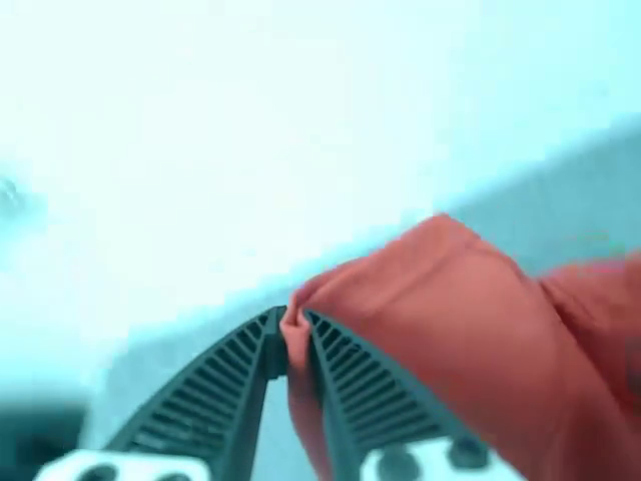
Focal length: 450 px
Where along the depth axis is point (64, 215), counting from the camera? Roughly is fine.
19 inches
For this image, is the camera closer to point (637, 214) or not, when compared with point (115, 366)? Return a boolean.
true
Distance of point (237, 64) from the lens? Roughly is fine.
16 inches
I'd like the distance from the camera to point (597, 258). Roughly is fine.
15 inches
